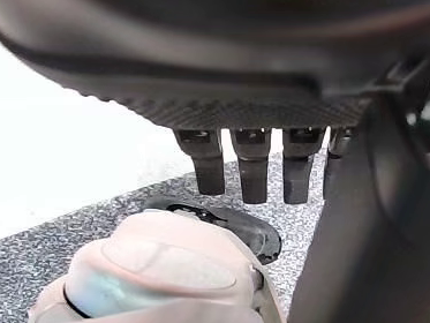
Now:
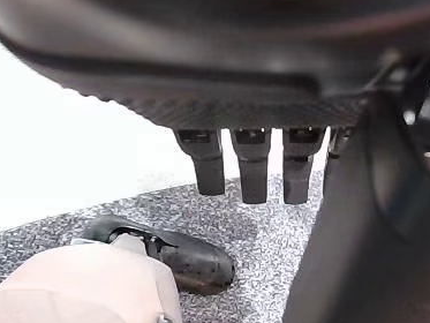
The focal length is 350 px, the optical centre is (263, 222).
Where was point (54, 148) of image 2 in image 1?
[102, 133]
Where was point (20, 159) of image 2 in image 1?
[71, 146]
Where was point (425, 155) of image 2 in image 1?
on the gripper
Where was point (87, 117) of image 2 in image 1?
hidden
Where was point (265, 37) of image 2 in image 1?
on the gripper
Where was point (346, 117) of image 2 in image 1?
on the gripper
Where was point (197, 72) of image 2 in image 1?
on the gripper
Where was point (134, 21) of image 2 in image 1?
on the gripper
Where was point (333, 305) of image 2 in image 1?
on the gripper
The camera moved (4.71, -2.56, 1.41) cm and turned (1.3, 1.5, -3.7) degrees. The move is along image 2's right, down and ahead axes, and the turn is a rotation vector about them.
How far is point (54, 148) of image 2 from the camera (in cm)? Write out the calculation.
In image 1: (102, 133)
Lens distortion: small
Without the rotation = (102, 133) rotated by (-1.3, -1.5, 3.7) degrees = (98, 130)
Parallax in x = 98 - 54 = 44 px
Pixels from centre = 98 - 263 = -165 px
Depth = (focal length * move right - pixels from centre * move ahead) / parallax = (350 * 4.71 - (-165) * 1.41) / 44 = (1648.5 - (-232.65)) / 44 = 1881.15 / 44 = 42.8 cm
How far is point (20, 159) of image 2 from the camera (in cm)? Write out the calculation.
In image 1: (71, 146)
Lens distortion: small
Without the rotation = (71, 146) rotated by (-1.3, -1.5, 3.7) degrees = (65, 141)
Parallax in x = 65 - 20 = 45 px
Pixels from centre = 65 - 263 = -198 px
Depth = (focal length * move right - pixels from centre * move ahead) / parallax = (350 * 4.71 - (-198) * 1.41) / 45 = (1648.5 - (-279.18)) / 45 = 1927.68 / 45 = 42.8 cm
